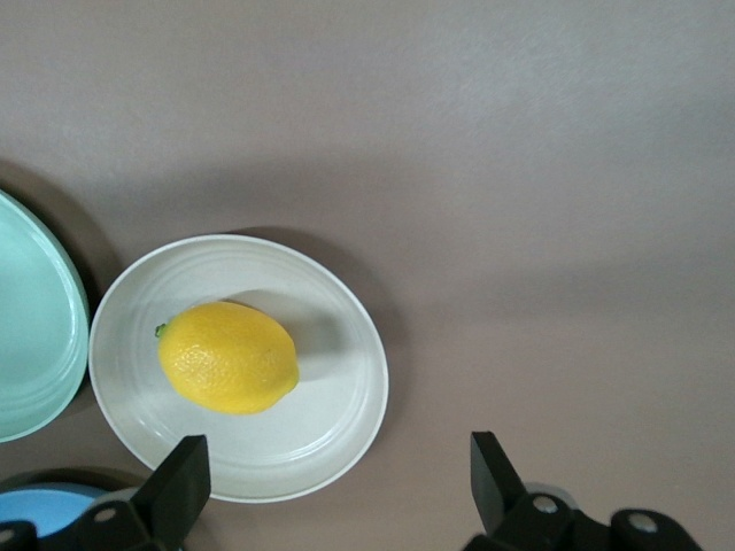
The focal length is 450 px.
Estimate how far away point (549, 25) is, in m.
0.244
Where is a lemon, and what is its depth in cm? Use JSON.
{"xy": [229, 357], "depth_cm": 24.0}
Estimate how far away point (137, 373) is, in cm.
30.1
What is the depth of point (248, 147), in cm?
27.0
